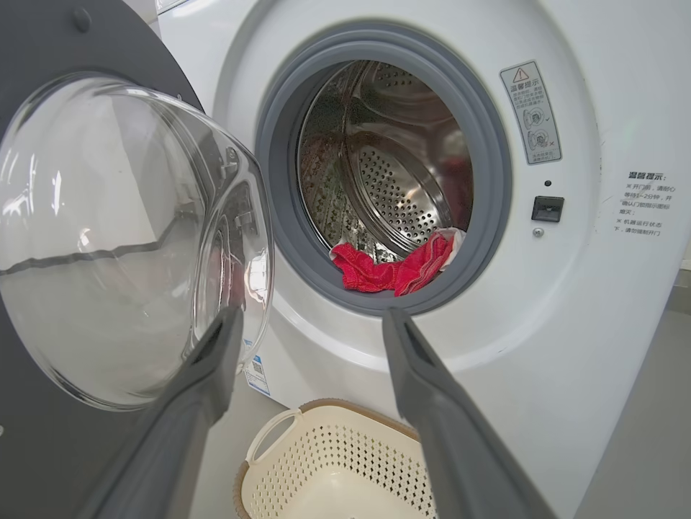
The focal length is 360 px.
Tell me how far into the scene point x=396, y=273 sits, measured from the camera.
Answer: approx. 50 cm
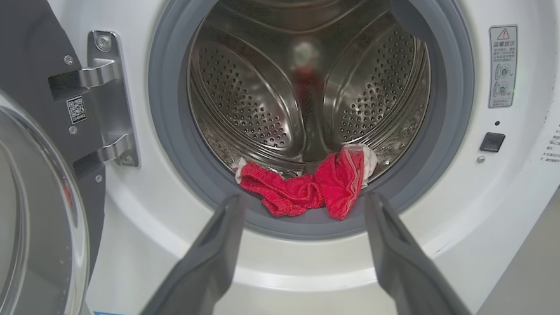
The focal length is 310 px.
Tell me how far into the scene point x=280, y=246 sits, measured from the camera.
Answer: approx. 41 cm
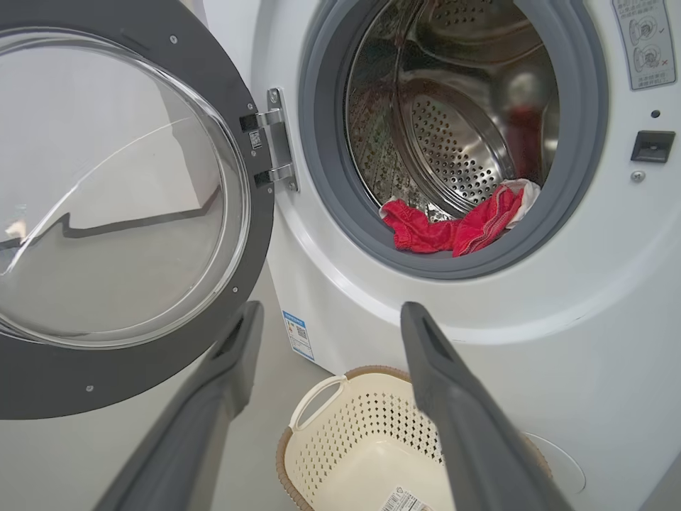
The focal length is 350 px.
Tell me how far into the scene the door hinge seen at x=275, y=150 sits, measured from the camera.
Answer: approx. 48 cm
